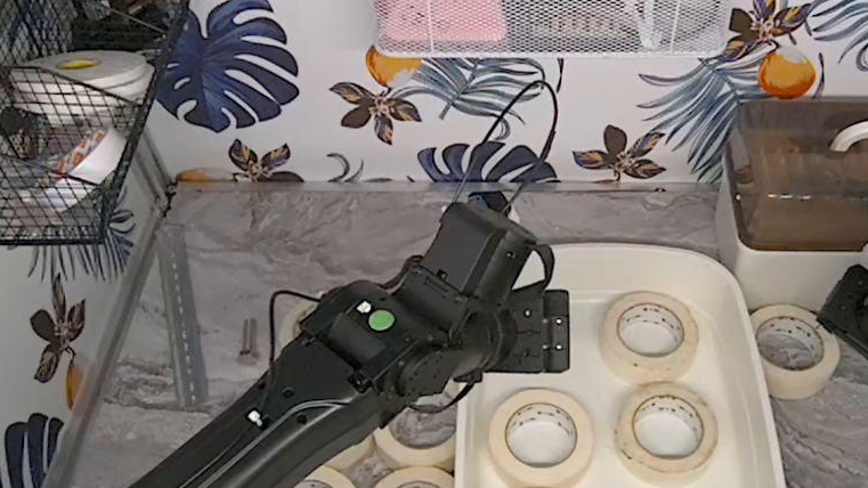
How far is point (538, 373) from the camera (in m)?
0.678
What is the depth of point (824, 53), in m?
1.093
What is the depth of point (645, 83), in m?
1.128
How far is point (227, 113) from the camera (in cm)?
117.4
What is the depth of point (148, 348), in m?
1.068
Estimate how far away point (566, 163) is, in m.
1.230
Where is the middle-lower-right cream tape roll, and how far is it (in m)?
(666, 433), 0.975 m
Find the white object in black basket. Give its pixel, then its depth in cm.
(63, 110), 82.3 cm
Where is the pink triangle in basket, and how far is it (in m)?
(453, 0), 0.899 m
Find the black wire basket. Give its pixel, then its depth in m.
(29, 102), 0.820 m
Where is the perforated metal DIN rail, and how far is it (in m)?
(173, 246), 1.177 m
